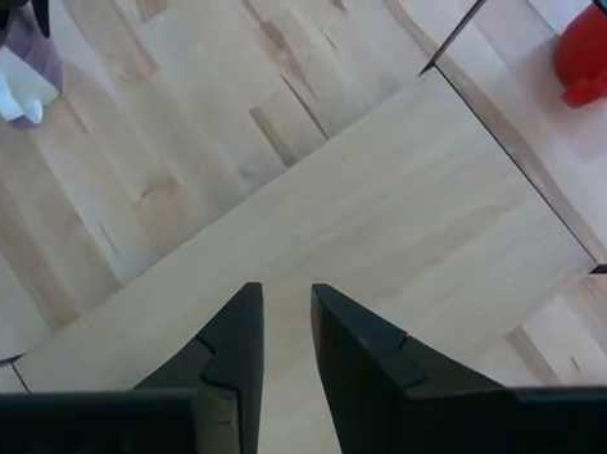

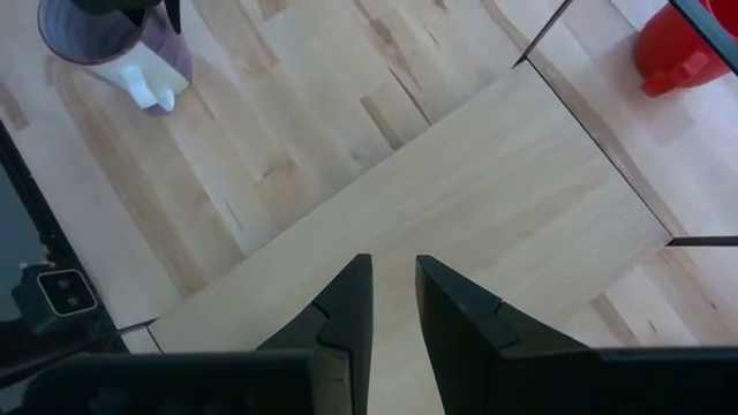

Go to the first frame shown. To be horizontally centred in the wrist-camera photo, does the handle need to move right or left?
left
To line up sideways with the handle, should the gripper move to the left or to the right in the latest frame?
right
